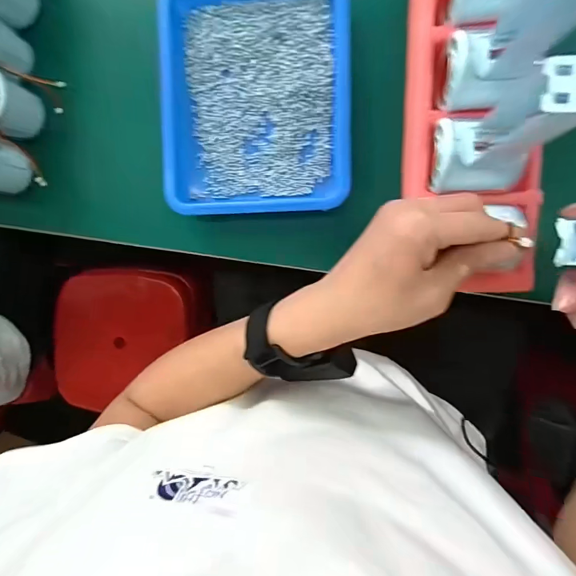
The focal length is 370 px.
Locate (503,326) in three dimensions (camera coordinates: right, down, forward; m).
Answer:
(0.271, 0.047, 0.488)

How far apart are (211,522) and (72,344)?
2.002 feet

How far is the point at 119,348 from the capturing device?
688 mm

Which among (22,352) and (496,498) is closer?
(496,498)

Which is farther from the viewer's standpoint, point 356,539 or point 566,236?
point 566,236

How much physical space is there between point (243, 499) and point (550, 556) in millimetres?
181

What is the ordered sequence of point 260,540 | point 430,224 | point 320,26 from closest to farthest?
point 260,540, point 430,224, point 320,26

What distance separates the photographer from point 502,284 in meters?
0.321

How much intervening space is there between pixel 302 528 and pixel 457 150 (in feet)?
0.869

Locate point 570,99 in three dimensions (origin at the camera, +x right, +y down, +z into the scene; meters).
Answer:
(0.133, -0.090, 0.180)

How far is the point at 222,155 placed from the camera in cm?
35.5

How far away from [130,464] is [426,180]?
0.308 meters

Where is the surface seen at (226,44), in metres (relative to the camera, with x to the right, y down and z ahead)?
(-0.060, -0.236, 0.339)

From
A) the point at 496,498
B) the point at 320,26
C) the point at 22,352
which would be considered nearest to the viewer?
the point at 496,498

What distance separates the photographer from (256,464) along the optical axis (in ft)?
0.785

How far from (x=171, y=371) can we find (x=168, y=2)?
13.51 inches

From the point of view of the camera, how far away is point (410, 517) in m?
0.224

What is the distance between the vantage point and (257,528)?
19.0 cm

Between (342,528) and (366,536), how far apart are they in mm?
13

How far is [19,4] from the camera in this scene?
344 millimetres

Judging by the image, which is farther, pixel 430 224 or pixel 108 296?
pixel 108 296

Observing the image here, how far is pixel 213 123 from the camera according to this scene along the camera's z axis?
35.2 cm

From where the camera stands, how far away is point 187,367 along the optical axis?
335 mm
